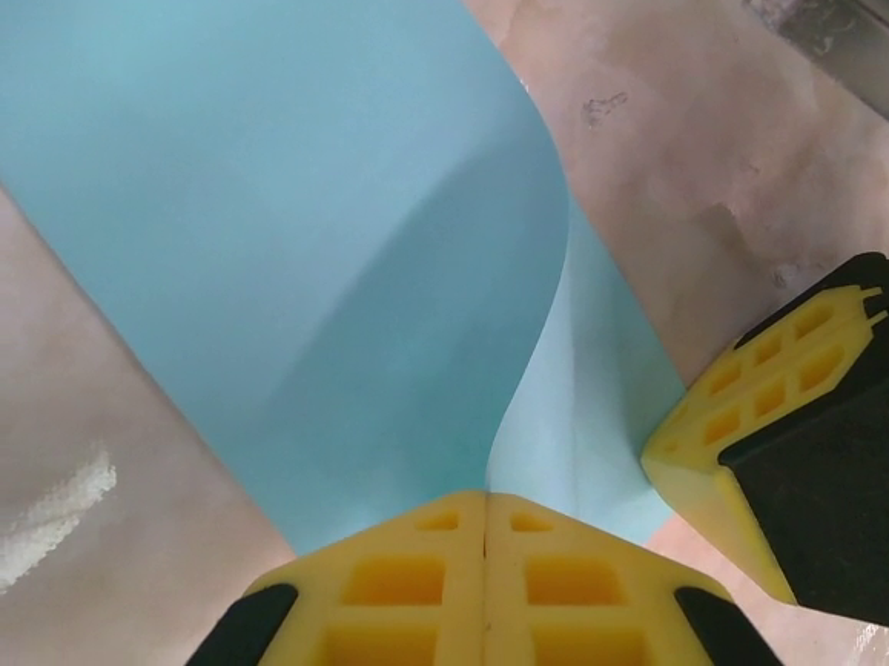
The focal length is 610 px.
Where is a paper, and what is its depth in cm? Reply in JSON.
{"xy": [270, 145], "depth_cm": 12.0}
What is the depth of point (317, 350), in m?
0.124
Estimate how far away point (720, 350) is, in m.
0.160
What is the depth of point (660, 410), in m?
0.153
